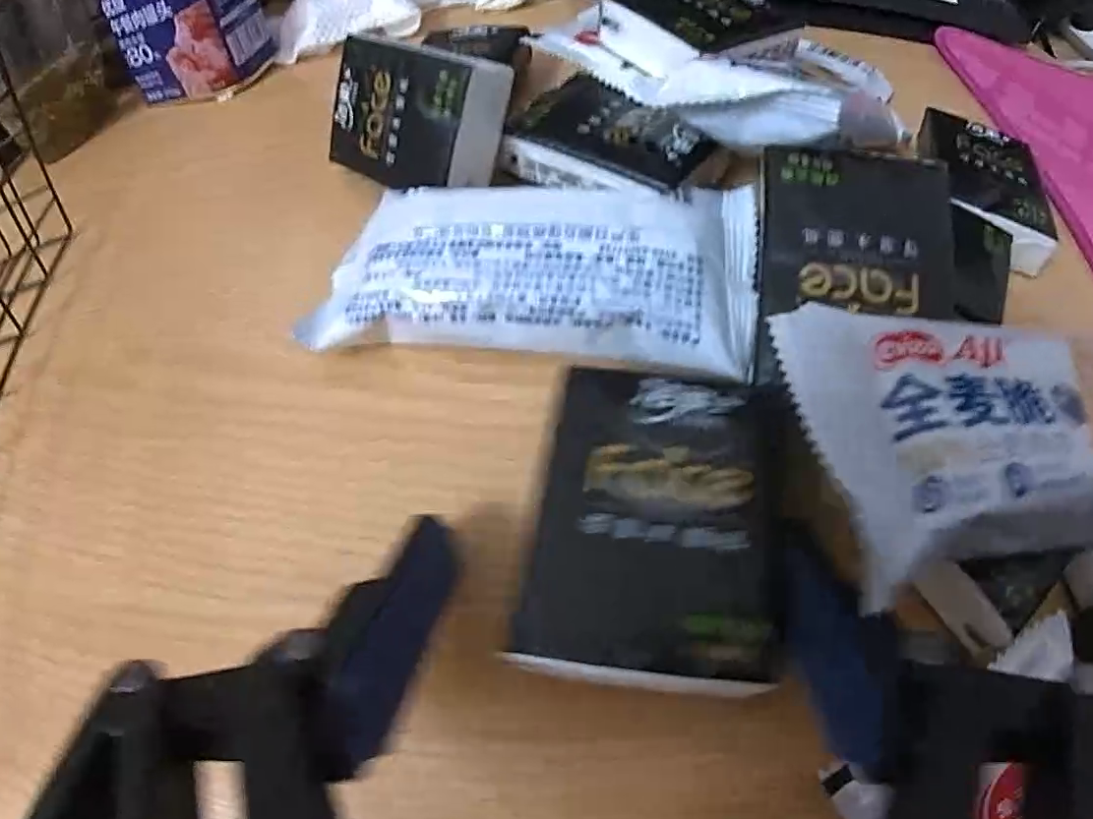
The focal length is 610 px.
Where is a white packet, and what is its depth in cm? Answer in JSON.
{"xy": [642, 278], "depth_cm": 13.4}
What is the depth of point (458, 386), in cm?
14.7
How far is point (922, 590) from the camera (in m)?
0.11
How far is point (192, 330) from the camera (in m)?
0.16
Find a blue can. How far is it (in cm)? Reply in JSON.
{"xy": [183, 12], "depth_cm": 19.8}
